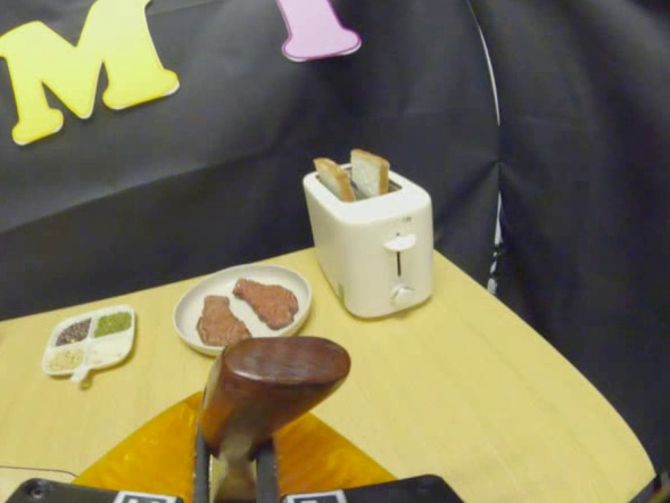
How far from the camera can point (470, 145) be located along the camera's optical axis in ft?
2.777

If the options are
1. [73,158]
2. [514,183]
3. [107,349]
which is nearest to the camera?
[107,349]

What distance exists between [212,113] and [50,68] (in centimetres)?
35.4

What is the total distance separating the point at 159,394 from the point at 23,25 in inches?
32.64

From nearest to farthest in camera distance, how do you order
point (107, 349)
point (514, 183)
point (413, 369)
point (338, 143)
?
point (413, 369)
point (107, 349)
point (338, 143)
point (514, 183)

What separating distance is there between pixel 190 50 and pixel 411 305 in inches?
24.72

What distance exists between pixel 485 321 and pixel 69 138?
0.767 metres

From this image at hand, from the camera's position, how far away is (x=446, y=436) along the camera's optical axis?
29.6 cm

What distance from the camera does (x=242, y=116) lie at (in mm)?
630

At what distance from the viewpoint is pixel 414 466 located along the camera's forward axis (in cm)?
27.0

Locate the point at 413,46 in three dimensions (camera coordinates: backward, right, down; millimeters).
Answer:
(-706, 219, -518)

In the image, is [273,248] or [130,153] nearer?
[130,153]

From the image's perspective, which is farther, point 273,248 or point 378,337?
point 273,248

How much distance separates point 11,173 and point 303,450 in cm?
76.0

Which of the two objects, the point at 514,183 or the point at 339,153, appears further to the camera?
the point at 514,183

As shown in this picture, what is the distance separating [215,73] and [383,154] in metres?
0.397

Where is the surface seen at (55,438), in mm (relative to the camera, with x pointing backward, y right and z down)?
(-281, -306, 261)

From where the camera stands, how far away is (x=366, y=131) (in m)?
0.741

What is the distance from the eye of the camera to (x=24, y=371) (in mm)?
380

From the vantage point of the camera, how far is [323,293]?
1.757ft

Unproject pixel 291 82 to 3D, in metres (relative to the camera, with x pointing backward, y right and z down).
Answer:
(-0.639, -0.063, -0.370)

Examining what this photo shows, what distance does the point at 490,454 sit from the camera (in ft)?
0.875

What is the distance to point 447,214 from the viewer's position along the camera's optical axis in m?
0.909
